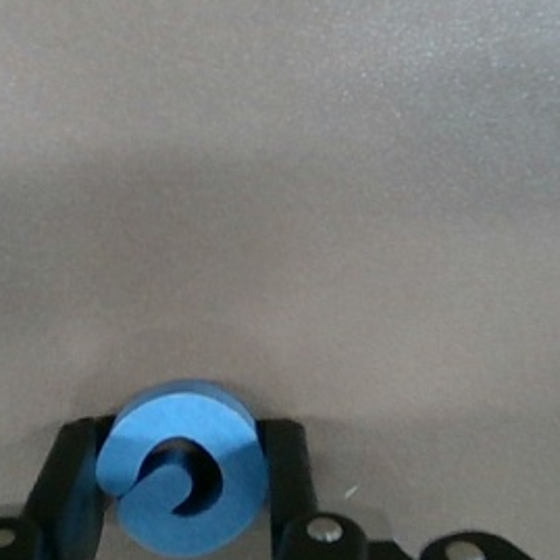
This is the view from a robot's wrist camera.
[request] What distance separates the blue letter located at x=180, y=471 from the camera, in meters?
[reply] I'd say 0.146m.
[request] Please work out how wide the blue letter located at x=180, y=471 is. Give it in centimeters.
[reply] Around 3.0cm, I'd say.
